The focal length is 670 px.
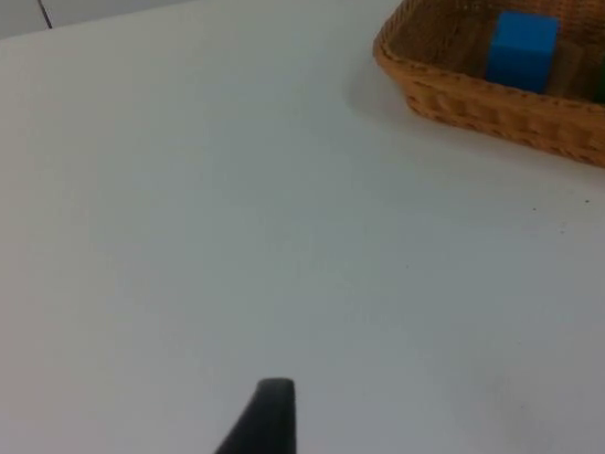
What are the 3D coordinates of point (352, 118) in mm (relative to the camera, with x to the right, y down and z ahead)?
(44, -95, 594)

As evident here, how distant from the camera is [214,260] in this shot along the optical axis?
1.646 ft

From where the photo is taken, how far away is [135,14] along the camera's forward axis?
2.372 ft

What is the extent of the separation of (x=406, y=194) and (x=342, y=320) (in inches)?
4.97

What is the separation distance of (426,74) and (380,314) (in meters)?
0.192

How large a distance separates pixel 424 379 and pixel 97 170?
1.052 ft

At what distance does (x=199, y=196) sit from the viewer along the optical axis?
0.546 metres

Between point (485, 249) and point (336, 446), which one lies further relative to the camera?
point (485, 249)

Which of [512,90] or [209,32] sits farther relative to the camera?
[209,32]

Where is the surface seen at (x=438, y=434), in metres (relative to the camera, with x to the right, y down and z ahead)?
(0.081, 0.124, 0.403)

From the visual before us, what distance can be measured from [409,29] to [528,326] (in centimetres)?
27.6

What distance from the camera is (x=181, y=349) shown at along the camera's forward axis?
45.3 centimetres

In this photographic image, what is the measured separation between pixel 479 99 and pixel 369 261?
0.492ft

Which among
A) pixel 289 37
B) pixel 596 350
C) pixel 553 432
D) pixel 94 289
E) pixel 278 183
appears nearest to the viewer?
pixel 553 432

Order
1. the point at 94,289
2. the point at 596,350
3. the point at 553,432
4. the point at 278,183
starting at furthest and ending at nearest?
the point at 278,183, the point at 94,289, the point at 596,350, the point at 553,432

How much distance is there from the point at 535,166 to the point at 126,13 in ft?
1.470

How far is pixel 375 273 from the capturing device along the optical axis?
48.4 centimetres

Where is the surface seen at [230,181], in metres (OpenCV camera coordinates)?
(-0.059, -0.037, 0.553)

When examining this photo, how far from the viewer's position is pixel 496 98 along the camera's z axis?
0.505 meters

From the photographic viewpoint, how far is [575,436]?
397 millimetres

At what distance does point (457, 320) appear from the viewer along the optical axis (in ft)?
1.489

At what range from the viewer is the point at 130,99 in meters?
0.630

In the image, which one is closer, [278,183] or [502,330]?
[502,330]
